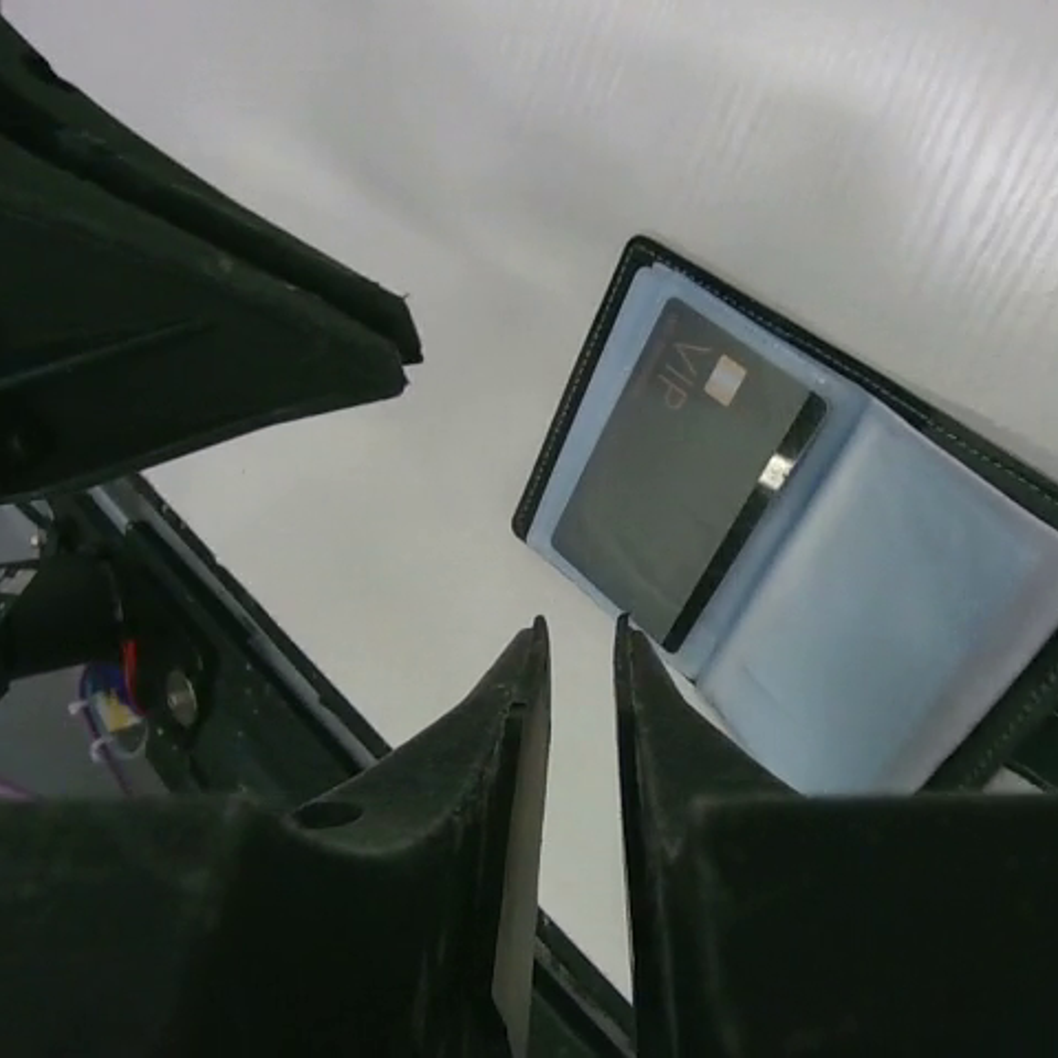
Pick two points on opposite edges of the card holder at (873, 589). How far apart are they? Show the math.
True span ≈ 15.3 cm
Edges: (561, 407), (1050, 713)
Span in pixels = √((1050 - 561)² + (713 - 407)²) = 577 px
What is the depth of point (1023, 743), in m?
0.192
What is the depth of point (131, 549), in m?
0.470
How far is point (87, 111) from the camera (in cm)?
15.9
